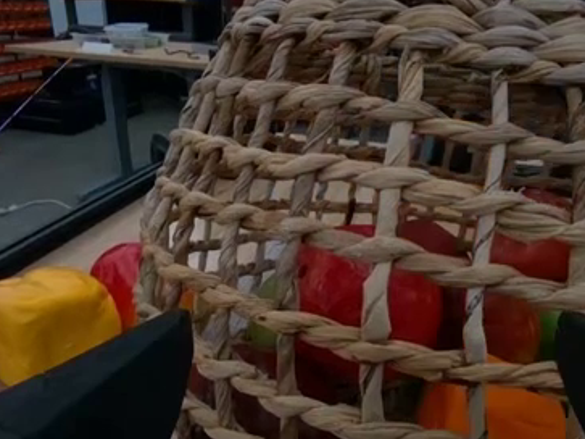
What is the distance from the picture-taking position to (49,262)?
0.499 metres

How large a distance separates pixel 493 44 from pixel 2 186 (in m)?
3.653

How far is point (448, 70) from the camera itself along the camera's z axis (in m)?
0.145

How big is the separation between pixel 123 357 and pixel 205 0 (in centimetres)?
449.9

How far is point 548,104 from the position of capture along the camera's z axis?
14.2 centimetres

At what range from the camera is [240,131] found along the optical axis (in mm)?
180

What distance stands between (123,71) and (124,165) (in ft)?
1.950

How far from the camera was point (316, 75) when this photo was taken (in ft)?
0.583

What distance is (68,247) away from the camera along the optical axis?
527 mm

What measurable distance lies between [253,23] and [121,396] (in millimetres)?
142

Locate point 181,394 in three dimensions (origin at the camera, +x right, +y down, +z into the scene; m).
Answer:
(-0.021, 0.033, 0.100)

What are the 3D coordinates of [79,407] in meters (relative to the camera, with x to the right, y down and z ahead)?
(-0.027, 0.024, 0.067)

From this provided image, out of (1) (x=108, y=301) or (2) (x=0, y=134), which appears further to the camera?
(2) (x=0, y=134)

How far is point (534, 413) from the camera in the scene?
0.450ft

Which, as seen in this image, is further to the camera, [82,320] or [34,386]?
[82,320]

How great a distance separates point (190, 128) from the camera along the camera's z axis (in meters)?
0.187

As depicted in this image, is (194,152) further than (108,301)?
No

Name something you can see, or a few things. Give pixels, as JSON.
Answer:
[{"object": "basket wall", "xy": [495, 244]}]
